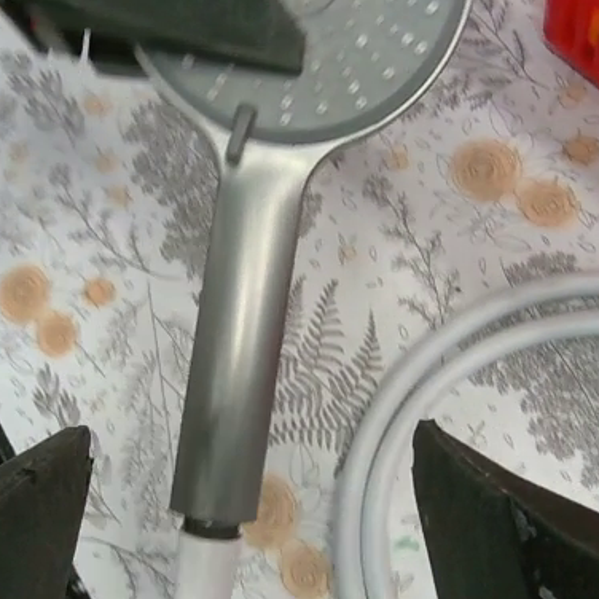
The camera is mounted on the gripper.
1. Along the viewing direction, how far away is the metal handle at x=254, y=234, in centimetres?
approx. 21.3 centimetres
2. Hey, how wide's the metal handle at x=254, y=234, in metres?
approx. 0.030 metres
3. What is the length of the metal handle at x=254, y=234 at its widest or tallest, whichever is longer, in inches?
approx. 5.0 inches
